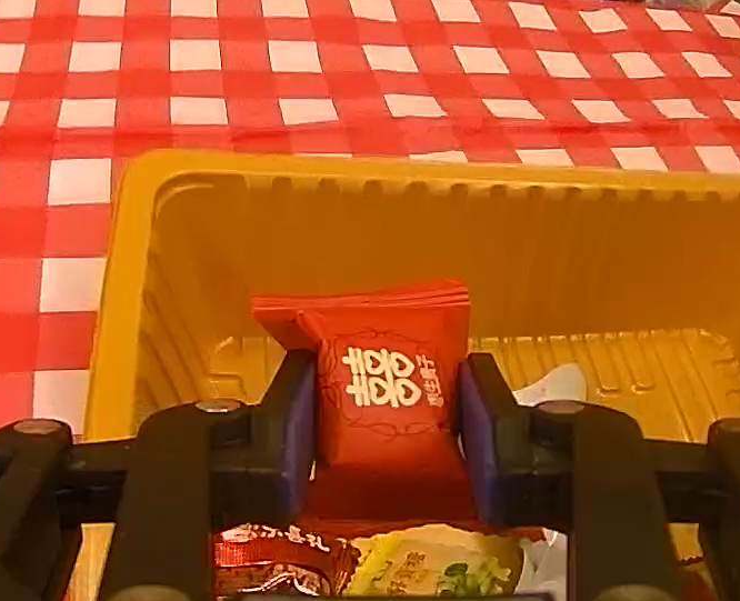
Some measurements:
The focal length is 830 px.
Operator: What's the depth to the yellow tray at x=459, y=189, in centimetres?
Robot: 28.8
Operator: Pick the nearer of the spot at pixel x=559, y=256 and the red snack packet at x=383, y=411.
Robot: red snack packet at x=383, y=411
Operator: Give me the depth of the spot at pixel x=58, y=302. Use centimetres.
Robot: 30.3
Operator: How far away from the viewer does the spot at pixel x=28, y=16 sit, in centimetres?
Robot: 43.2
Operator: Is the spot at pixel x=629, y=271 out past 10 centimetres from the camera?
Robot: yes
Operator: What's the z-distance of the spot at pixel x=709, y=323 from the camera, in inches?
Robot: 13.4
